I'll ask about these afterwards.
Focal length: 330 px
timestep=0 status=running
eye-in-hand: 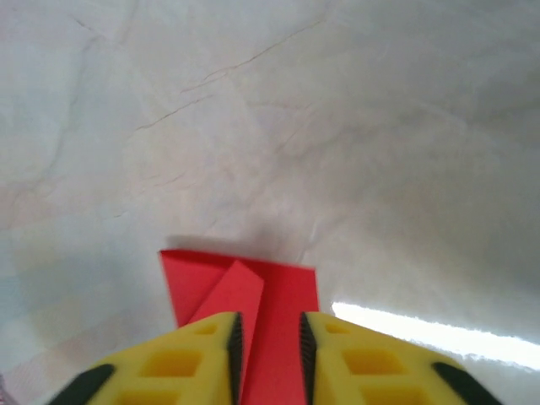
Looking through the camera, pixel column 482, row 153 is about 91 mm away.
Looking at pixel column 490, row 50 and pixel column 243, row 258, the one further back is pixel column 243, row 258.
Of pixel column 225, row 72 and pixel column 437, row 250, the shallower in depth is pixel column 437, row 250.
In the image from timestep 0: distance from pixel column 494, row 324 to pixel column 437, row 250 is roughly 27 mm
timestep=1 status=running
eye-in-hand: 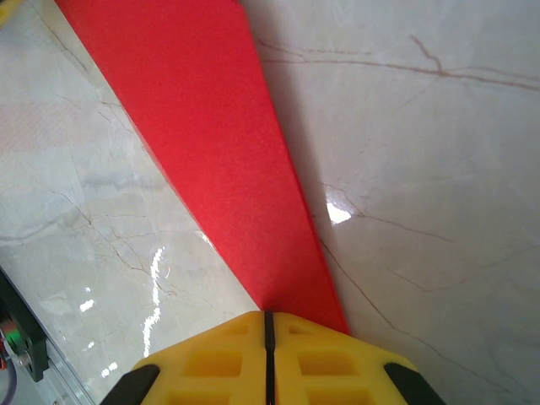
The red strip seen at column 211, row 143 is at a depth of 86 mm.
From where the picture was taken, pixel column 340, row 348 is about 69 mm away.
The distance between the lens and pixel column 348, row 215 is 70 mm.
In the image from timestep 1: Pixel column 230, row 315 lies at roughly 105 mm from the camera.
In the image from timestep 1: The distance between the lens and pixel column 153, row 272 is 128 mm.
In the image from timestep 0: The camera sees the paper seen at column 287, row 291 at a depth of 141 mm.
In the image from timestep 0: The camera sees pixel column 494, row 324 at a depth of 99 mm.
